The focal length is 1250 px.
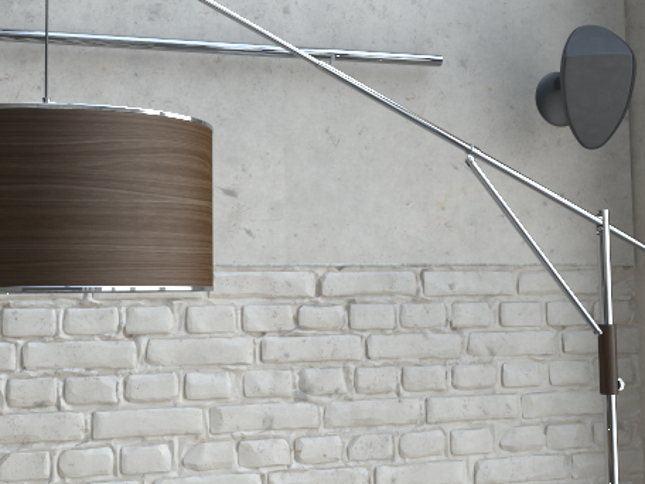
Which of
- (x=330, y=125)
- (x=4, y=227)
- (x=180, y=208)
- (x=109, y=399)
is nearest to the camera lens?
(x=4, y=227)

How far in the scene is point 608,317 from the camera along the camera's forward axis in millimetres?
2852

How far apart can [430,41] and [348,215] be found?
1.64 feet

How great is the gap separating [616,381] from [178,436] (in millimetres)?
991

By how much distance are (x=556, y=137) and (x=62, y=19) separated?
4.29ft

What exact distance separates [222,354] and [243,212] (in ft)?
1.09

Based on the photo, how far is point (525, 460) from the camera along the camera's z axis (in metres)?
3.19

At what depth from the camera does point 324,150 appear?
3.02 metres

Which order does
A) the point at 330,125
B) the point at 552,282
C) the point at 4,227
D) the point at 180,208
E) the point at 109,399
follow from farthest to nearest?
1. the point at 552,282
2. the point at 330,125
3. the point at 109,399
4. the point at 180,208
5. the point at 4,227

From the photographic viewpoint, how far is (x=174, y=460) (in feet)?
9.38

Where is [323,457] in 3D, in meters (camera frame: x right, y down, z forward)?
(0.00, 0.51, 2.99)

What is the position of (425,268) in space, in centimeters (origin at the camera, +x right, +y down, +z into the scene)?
(25, 6, 311)

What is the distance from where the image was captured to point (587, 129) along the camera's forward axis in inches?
121

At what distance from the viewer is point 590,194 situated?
3297 millimetres

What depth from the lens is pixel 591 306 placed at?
3292mm

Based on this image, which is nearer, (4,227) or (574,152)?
(4,227)

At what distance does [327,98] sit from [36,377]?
953mm

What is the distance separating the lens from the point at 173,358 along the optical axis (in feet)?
9.40

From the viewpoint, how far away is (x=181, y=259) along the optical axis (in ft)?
6.30

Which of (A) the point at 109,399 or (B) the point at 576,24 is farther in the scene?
(B) the point at 576,24

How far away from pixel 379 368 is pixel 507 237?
1.58 ft

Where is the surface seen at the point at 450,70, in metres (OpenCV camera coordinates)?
(0.32, -0.44, 3.16)

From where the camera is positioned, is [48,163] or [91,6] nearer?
[48,163]
